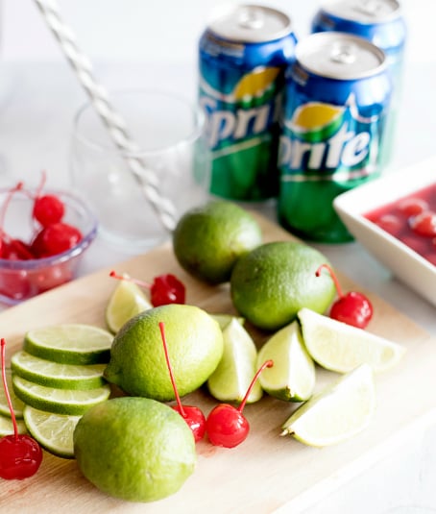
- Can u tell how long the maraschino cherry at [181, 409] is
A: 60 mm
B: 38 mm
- A: 60 mm
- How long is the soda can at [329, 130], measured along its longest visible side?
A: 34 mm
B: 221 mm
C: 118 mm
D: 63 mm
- C: 118 mm
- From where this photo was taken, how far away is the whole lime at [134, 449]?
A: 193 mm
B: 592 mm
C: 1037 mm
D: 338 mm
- B: 592 mm
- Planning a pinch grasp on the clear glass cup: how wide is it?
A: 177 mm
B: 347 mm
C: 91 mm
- C: 91 mm
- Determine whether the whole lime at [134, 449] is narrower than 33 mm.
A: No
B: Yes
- A: No
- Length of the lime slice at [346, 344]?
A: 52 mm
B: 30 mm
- A: 52 mm
